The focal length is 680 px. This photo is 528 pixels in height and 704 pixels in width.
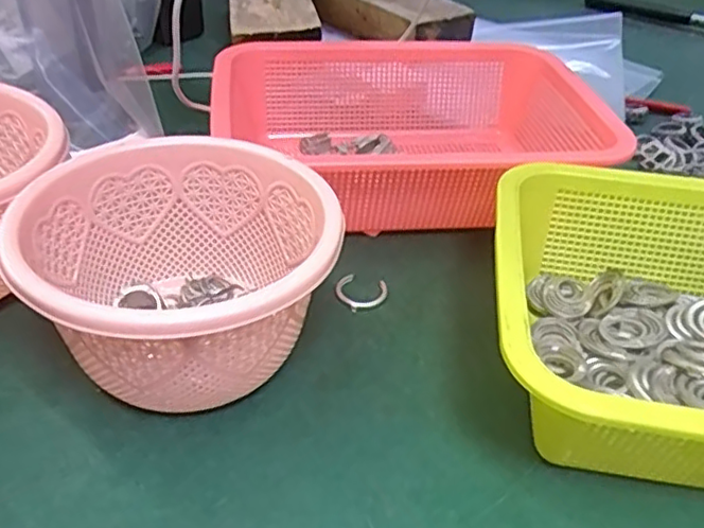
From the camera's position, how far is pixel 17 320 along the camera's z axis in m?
0.37

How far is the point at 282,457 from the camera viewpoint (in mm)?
317

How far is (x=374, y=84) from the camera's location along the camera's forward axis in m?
0.56

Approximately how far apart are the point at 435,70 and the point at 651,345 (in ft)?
1.01

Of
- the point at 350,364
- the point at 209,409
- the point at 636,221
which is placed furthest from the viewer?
the point at 636,221

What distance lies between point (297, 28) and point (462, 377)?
41.2 cm

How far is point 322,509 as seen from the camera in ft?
0.97

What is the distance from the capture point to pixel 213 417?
0.33 m

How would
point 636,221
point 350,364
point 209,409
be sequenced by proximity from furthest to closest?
point 636,221
point 350,364
point 209,409

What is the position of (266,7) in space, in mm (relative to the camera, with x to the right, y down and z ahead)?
(-88, -264, 697)

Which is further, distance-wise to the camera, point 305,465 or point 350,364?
point 350,364

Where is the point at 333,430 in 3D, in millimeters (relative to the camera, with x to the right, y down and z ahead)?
(-9, 82, 331)

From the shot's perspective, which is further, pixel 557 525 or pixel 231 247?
pixel 231 247

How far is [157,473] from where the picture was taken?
12.04 inches

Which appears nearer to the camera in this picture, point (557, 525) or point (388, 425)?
point (557, 525)

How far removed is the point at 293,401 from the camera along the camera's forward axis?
0.34 metres

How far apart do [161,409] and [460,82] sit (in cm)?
38.4

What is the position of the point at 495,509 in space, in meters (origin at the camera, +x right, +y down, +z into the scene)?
(0.064, 0.109, 0.300)

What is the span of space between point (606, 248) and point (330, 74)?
25.5 cm

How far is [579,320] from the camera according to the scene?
38.4 centimetres

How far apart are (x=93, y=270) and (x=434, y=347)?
0.19 metres

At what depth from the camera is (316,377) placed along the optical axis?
357 mm

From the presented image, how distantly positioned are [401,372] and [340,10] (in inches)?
19.83
